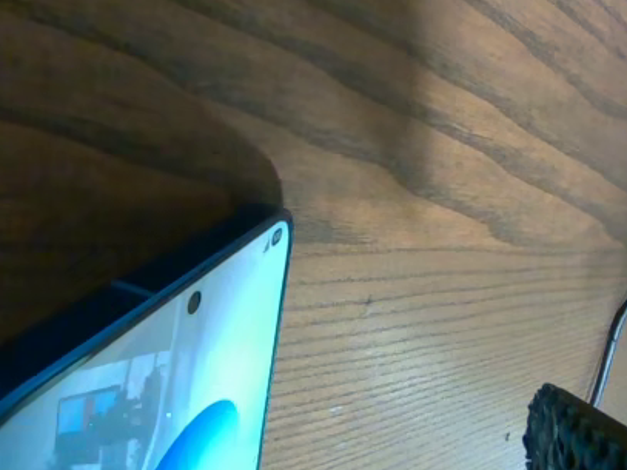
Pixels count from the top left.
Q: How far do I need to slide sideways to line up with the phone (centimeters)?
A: 2.7 to the left
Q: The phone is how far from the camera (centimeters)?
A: 6.7
